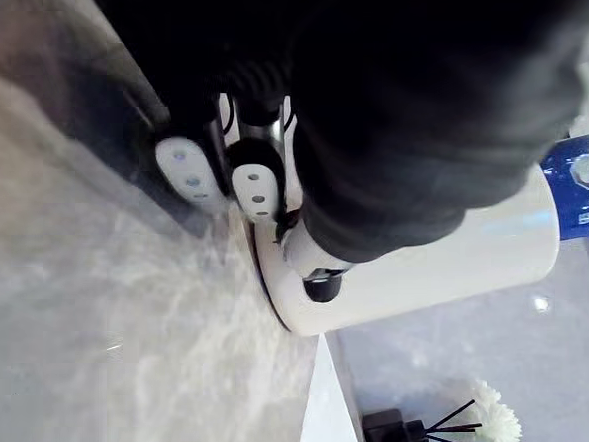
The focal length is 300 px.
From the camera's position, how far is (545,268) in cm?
11.8

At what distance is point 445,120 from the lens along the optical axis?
42 millimetres

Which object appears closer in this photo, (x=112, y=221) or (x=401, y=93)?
(x=401, y=93)

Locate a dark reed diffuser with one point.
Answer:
[419, 434]

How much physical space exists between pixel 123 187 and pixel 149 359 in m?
0.040

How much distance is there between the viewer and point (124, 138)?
0.232 ft

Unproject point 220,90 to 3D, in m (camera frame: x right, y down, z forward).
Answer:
(-0.016, -0.028, 0.068)

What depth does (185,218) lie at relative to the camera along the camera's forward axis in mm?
87

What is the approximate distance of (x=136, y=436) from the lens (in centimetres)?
6.1

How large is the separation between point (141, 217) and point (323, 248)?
0.045m

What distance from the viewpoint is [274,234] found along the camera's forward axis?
0.128 meters

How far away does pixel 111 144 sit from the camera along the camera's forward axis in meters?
0.067

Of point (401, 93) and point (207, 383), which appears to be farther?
point (207, 383)

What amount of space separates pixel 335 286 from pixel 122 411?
69mm

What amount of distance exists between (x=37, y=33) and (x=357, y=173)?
61mm

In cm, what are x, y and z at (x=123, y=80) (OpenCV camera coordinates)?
(-4.1, -3.4, 7.6)

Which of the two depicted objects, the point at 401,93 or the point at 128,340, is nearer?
the point at 401,93

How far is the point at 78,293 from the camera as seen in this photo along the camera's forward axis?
0.190 ft

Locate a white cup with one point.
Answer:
(449,269)
